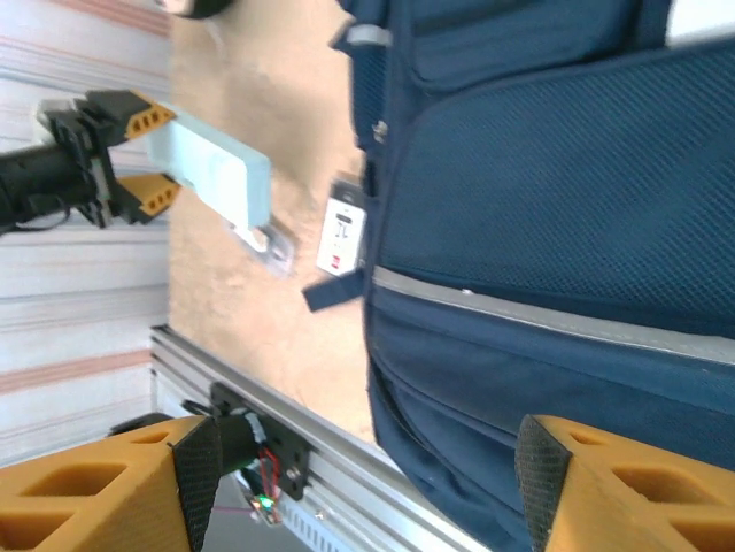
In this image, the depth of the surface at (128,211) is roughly 42 centimetres.
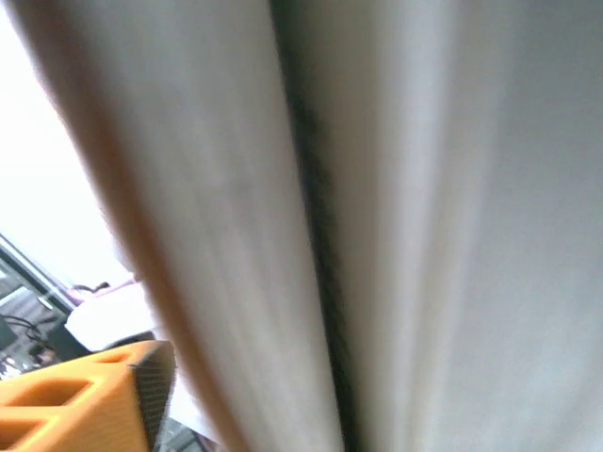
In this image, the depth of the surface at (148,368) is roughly 8 centimetres.
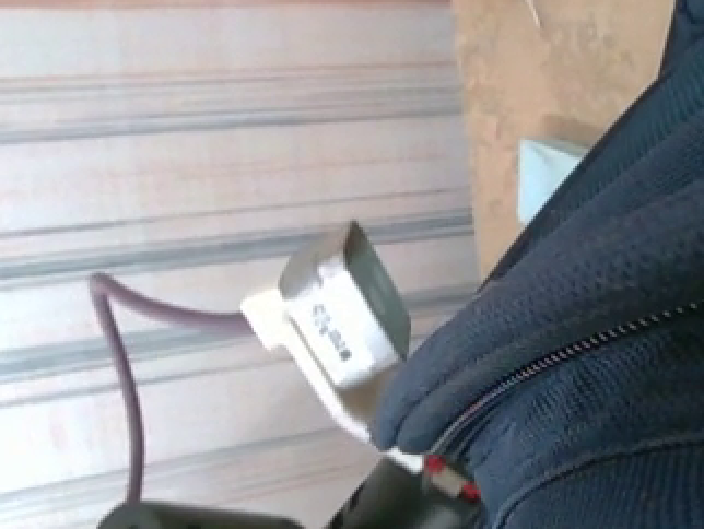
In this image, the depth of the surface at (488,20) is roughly 69 centimetres.
